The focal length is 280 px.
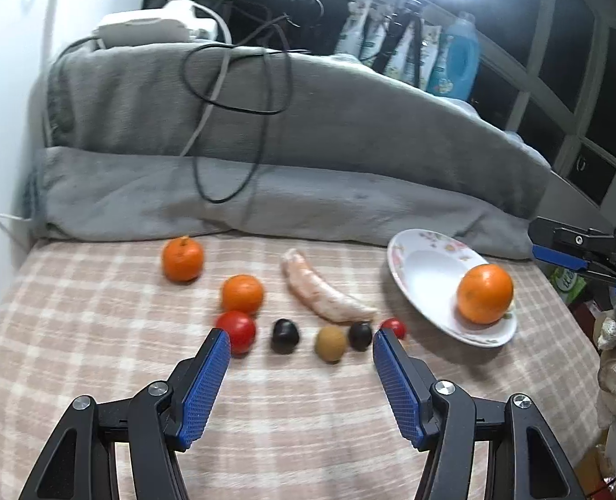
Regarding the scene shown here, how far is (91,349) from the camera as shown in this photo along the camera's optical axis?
156 mm

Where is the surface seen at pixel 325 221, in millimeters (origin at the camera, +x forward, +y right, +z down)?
(314, 19, -33)

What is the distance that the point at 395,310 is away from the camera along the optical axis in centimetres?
26.9

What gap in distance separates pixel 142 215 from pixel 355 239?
0.795 feet

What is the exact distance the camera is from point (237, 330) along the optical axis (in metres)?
0.188

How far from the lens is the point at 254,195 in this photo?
0.281 meters

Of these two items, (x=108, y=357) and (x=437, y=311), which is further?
(x=437, y=311)

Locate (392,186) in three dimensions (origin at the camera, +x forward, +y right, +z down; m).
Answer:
(0.337, 0.106, -0.081)

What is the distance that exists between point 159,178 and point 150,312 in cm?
14.5

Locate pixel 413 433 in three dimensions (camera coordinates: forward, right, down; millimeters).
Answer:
(61, 29, 50)

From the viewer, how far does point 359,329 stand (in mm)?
218

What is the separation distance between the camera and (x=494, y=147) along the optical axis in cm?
34.2

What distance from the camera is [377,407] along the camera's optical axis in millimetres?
183

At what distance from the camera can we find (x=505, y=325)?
0.807ft

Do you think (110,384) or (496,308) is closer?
(110,384)

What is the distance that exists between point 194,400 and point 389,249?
0.250m

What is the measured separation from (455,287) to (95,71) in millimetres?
488

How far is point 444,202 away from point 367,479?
35.0 cm

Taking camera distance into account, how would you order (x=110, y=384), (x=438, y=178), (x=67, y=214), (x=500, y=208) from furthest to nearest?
(x=500, y=208)
(x=438, y=178)
(x=67, y=214)
(x=110, y=384)

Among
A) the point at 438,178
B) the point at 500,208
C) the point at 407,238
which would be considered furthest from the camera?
the point at 500,208

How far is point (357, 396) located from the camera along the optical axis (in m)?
0.188

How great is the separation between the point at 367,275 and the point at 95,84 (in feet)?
1.228

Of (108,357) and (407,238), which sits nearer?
(108,357)
